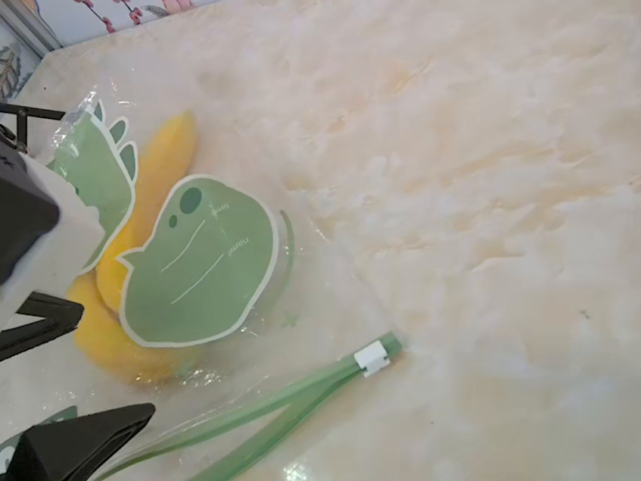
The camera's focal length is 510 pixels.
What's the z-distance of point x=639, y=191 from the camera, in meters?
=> Approx. 0.239 meters
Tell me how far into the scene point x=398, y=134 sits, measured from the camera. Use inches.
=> Approx. 13.2 inches
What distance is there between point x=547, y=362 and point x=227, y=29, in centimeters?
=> Approx. 44.1 centimeters
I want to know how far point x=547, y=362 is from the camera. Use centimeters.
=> Approx. 21.4 centimeters
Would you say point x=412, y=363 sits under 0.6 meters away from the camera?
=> Yes
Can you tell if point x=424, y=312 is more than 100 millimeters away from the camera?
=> Yes
